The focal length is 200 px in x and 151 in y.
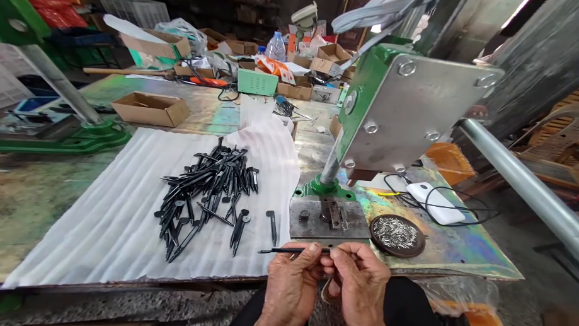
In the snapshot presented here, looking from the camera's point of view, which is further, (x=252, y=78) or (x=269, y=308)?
(x=252, y=78)

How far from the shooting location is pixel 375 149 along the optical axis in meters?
0.19

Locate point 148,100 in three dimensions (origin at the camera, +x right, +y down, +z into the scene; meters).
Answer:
(-0.420, -0.246, 0.677)

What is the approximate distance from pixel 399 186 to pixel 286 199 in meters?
0.32

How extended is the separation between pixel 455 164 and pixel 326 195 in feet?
4.24

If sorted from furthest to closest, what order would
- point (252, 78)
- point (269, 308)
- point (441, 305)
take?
1. point (252, 78)
2. point (441, 305)
3. point (269, 308)

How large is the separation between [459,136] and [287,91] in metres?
1.31

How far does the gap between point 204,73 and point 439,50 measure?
104.9cm

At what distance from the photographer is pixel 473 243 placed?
0.39 meters

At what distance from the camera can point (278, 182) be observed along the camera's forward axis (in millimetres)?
487

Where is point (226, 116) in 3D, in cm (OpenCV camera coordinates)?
(-21.5, -21.0, 75.2)

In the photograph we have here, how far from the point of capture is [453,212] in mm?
424

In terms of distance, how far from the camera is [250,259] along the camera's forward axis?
1.069 feet

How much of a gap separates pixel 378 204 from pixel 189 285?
503mm

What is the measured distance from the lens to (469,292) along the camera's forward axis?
1.751 ft

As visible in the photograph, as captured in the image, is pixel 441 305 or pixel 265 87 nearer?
pixel 441 305

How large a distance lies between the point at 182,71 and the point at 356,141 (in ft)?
3.48

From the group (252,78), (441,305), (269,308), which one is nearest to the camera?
(269,308)

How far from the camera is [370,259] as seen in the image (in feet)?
0.70

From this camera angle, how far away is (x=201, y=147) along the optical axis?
0.59m

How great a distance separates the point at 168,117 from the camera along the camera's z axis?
63.0 centimetres

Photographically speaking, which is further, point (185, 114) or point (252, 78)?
point (252, 78)

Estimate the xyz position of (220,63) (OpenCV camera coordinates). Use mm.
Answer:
(-307, -593, 1017)
